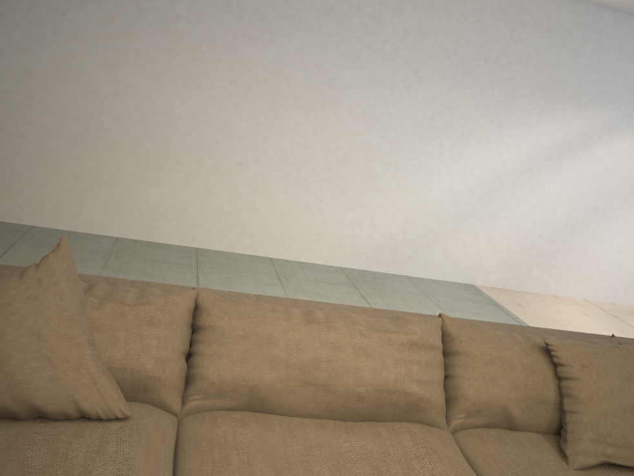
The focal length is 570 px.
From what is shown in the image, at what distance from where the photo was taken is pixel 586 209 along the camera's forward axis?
506 centimetres

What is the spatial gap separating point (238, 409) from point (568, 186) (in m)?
4.24

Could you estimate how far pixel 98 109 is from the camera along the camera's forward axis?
398 cm

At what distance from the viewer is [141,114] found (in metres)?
4.06

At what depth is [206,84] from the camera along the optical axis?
13.4 ft

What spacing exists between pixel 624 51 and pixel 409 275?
2629mm

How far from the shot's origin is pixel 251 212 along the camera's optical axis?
4.43 metres

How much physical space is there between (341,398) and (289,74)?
308 centimetres

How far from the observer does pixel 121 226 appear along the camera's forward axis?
424cm

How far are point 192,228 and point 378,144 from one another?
5.26ft

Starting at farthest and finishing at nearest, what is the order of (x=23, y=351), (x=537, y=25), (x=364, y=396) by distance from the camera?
(x=537, y=25) > (x=364, y=396) > (x=23, y=351)

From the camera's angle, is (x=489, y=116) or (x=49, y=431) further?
(x=489, y=116)

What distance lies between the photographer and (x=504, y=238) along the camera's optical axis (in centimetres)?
496

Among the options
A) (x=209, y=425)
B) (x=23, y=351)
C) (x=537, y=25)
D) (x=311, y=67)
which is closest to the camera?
(x=23, y=351)

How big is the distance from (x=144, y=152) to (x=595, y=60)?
3.75 m

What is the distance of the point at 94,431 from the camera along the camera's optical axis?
4.54 ft

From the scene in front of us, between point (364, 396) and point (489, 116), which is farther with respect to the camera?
point (489, 116)

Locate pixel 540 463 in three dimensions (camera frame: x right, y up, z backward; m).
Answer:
(0.64, -0.64, -1.68)

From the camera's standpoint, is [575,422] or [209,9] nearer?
[575,422]

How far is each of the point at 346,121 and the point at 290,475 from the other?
3352 mm

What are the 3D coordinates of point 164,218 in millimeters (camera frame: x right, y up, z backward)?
(-1152, 147, -4295)

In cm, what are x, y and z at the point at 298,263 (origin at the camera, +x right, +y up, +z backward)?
(-15, -20, -455)

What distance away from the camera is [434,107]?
14.8 feet
